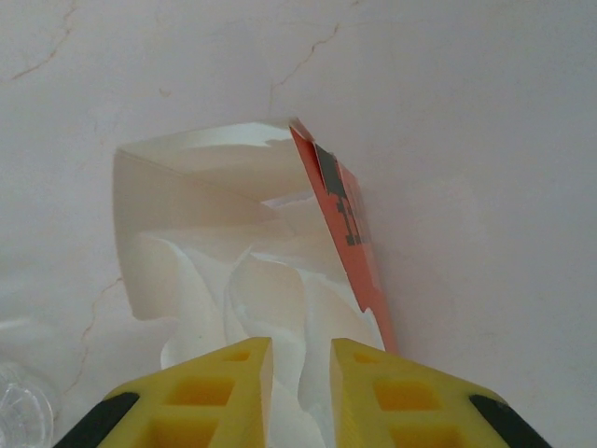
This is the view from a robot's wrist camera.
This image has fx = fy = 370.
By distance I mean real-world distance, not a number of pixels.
### what is distance between pixel <558, 419> and pixel <161, 175>
No need to be exact. Reply in plain English.
A straight line from pixel <558, 419> to pixel <161, 175> would be 9 in long.

### how far away is pixel <562, 398> from the camera in this shot
No need to be exact. Reply in plain English.
The distance from the camera to pixel <562, 398> is 7 in.

### If I'm looking through this camera, how far away is pixel <574, 215>? No need to be exact. Reply in plain English.
From the lens, pixel <574, 215> is about 8 in away.

